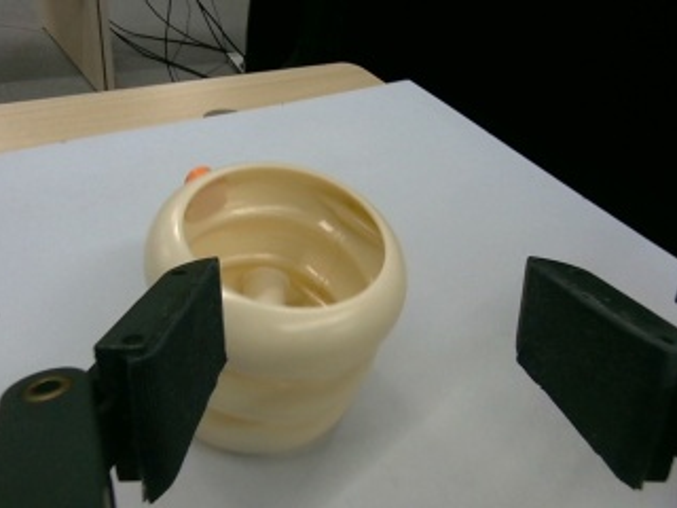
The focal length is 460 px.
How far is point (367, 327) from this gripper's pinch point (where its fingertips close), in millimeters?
53

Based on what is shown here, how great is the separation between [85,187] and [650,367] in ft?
1.080

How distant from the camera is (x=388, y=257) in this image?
0.180m

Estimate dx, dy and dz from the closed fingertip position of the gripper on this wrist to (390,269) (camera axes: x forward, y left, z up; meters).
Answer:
(0.063, -0.011, 0.001)

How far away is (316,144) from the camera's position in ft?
1.370

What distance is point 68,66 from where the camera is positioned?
1.730m

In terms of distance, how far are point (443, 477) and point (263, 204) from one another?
16.1 centimetres

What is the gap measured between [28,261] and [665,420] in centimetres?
29.3

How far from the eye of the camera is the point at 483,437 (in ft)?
0.820

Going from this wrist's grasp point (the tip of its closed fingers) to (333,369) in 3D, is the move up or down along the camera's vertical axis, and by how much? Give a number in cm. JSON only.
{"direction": "down", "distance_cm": 3.3}

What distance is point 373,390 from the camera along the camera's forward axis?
0.253 m

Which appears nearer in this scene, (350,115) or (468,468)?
(468,468)

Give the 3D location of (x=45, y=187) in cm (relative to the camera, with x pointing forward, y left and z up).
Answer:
(29.8, 19.3, 4.4)

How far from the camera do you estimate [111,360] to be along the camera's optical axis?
6.5 cm

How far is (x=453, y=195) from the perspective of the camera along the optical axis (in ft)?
1.366

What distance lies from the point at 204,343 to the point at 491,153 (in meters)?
0.468

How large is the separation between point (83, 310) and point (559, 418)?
0.908 ft

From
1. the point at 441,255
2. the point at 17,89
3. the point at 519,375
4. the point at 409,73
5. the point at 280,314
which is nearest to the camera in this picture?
the point at 280,314

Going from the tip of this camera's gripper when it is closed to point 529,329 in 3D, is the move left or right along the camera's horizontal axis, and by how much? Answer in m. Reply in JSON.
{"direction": "right", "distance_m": 0.031}

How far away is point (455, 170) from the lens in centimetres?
45.0

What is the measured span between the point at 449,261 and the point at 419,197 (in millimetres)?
76

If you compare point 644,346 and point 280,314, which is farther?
point 280,314

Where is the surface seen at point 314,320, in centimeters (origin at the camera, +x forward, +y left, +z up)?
(15.0, 0.8, -2.2)

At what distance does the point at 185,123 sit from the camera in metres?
0.390

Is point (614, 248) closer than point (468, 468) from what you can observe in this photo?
No

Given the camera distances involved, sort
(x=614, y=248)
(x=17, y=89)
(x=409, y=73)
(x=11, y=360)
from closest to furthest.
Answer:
1. (x=11, y=360)
2. (x=614, y=248)
3. (x=409, y=73)
4. (x=17, y=89)

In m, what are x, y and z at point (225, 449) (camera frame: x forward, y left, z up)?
(0.211, 0.052, -0.090)
